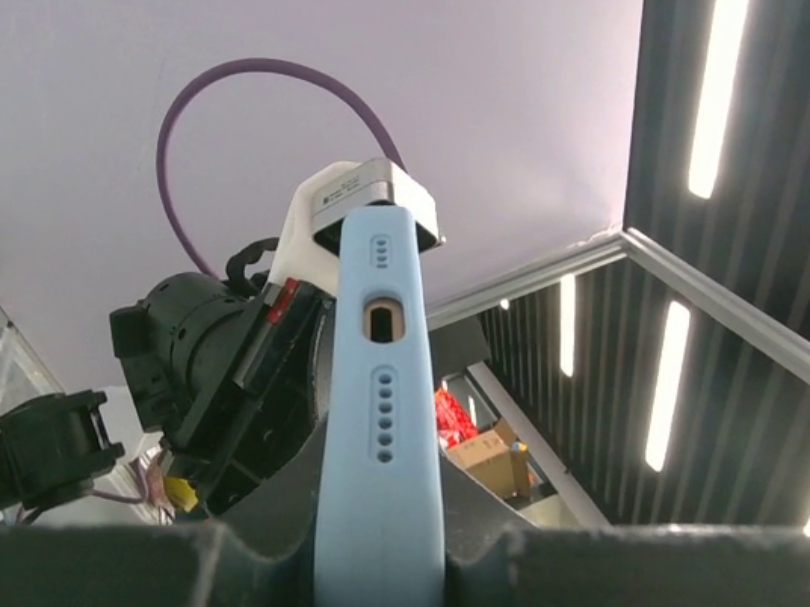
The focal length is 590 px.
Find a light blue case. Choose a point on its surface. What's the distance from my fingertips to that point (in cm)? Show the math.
Where the fingertips would meet: pixel (372, 419), depth: about 14.9 cm
Light blue case: pixel (380, 548), depth: about 6.4 cm
Ahead = object depth - fingertip depth = 6.4 - 14.9 = -8.5 cm
Right of the fingertips: about 0.2 cm
Down from the fingertips: about 0.4 cm
Total distance = sqrt(ahead^2 + right^2 + down^2) = sqrt((-8.5)^2 + 0.2^2 + 0.4^2) = 8.5 cm
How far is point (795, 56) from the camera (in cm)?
199.7
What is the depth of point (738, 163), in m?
2.364
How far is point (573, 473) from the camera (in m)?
4.818
